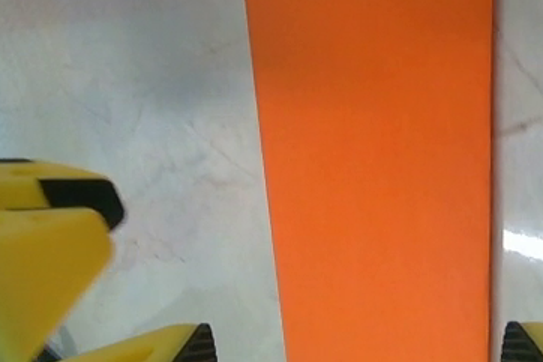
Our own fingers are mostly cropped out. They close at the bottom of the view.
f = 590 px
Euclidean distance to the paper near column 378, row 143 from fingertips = 8.5 centimetres
